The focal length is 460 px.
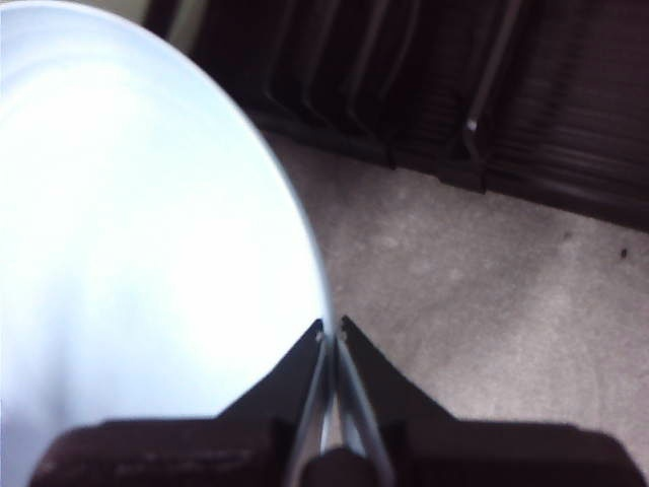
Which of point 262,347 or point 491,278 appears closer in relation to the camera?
point 262,347

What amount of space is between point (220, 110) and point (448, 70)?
0.479ft

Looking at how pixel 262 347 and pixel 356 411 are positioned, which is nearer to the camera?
pixel 356 411

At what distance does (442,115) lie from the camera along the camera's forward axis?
0.785 ft

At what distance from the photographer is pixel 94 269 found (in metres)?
0.19

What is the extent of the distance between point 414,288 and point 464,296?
0.03m

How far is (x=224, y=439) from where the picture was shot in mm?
55

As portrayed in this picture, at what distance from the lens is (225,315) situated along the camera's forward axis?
0.16m

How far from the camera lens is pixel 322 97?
0.21 meters

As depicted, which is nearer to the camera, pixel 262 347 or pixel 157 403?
pixel 262 347

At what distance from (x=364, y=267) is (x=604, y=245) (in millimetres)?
121

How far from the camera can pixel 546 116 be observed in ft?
0.73

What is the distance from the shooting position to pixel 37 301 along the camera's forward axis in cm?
19.7

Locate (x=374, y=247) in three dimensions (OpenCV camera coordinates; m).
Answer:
(0.024, 0.003, 0.266)

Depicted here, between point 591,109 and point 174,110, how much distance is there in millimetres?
185

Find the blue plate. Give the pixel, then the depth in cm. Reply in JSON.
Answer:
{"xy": [133, 224], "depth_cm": 17.9}

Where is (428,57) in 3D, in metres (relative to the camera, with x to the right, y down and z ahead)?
(0.051, -0.099, 0.246)

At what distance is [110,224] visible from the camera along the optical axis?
0.18 m
